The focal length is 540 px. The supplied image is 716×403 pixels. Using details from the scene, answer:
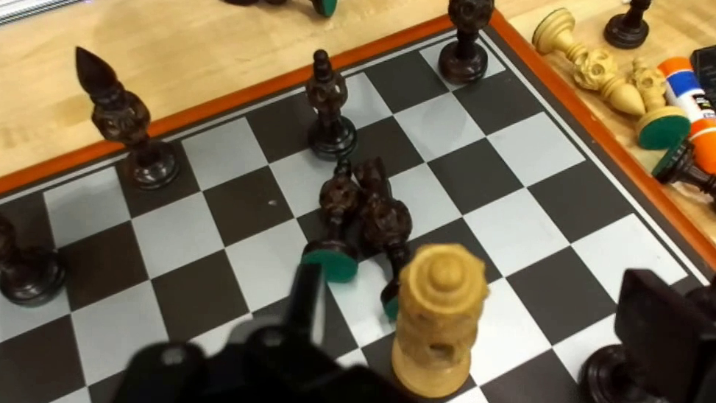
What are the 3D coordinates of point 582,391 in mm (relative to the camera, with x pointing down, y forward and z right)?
(84, 232, 99)

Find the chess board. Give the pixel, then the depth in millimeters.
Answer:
(17, 181), 314 millimeters

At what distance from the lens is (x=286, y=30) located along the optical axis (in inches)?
15.52

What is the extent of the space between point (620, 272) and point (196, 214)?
22.1cm

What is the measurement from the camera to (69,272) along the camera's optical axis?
27.9cm

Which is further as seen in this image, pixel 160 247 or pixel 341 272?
pixel 160 247

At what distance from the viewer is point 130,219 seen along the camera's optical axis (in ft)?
0.965

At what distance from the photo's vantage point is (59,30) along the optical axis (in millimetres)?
406

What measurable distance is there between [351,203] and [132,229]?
119mm

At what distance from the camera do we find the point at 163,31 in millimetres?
400

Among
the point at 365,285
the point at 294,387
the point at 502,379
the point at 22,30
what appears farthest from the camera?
the point at 22,30

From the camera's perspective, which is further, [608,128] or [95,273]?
[608,128]

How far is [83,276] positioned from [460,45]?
0.243 m

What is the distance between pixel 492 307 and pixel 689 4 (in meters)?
0.297

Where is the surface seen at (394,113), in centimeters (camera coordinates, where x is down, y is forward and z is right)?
(-5.3, 32.4, 2.2)

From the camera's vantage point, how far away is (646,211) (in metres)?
0.280

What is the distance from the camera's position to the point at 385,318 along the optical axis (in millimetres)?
256

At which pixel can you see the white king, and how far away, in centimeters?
(438, 322), 16.8 centimeters

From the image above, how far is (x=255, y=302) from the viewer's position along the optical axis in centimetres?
26.4
